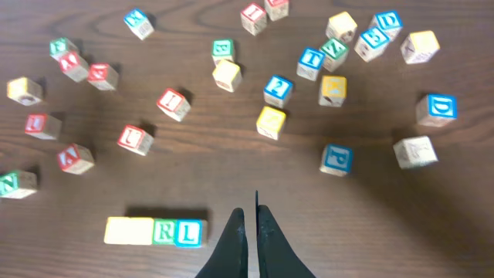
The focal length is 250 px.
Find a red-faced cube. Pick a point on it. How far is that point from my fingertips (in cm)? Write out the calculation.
Where the fingertips would meet: pixel (243, 229), depth ~ 9.5 cm
Red-faced cube: pixel (136, 140), depth ~ 34.4 cm
Ahead = object depth - fingertip depth = 34.4 - 9.5 = 24.9 cm
Right of the fingertips ~ -14.9 cm
Down from the fingertips ~ -3.2 cm
Straight-line distance = sqrt(ahead**2 + right**2 + down**2) = sqrt(24.9**2 + (-14.9)**2 + (-3.2)**2) = 29.2 cm
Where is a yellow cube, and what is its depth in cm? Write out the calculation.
Location: (227, 74)
Edge pixels: (215, 68), (240, 83)
Size in pixels = sqrt((240 - 215)**2 + (83 - 68)**2) = 29 px
True size ~ 4.2 cm
Depth = focal length * true size / size in pixels = 250 * 4.2 / 29 = 36.2 cm
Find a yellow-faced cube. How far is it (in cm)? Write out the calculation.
Location: (270, 120)
Edge pixels: (259, 118), (282, 127)
Size in pixels = sqrt((282 - 259)**2 + (127 - 118)**2) = 25 px
True size ~ 3.2 cm
Depth = focal length * true size / size in pixels = 250 * 3.2 / 25 = 32.0 cm
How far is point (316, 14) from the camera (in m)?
0.415
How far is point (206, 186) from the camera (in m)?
0.342
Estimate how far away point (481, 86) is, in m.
0.343
